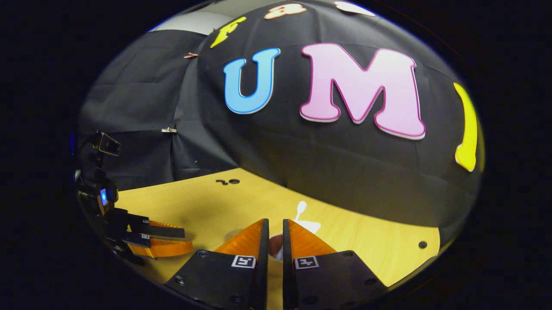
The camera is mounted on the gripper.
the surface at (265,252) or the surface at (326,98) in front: surface at (265,252)
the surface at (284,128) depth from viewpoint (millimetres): 448
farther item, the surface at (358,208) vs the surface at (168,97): surface at (168,97)
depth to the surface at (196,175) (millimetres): 781
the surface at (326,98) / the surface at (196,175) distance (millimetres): 856
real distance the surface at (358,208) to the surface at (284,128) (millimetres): 391
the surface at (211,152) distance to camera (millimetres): 730
